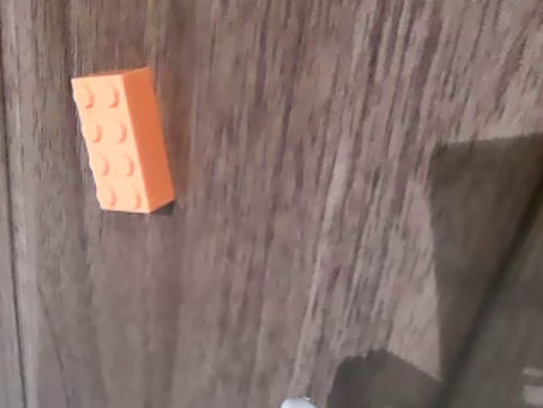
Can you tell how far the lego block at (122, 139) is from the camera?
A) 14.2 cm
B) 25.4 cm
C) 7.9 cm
A) 14.2 cm
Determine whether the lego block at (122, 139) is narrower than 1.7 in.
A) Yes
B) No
A) Yes
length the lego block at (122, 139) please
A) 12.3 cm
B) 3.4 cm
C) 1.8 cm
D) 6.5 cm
B) 3.4 cm
